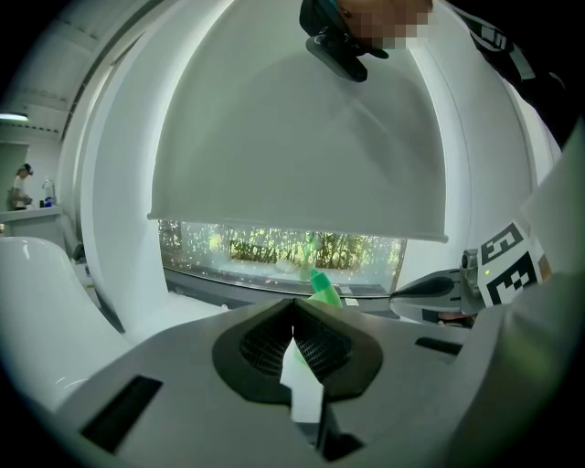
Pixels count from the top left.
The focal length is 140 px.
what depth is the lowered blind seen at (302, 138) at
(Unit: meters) Roughly 0.252 meters.
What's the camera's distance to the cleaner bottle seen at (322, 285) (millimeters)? Roughly 229 millimeters.
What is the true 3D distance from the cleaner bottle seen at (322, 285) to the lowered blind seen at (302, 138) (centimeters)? Roughly 29.0 centimeters.
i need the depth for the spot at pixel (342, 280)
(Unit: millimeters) Roughly 585 millimeters.
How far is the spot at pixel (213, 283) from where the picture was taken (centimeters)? Roughly 49.2 centimeters.
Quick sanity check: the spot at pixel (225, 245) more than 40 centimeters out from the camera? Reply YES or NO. YES.
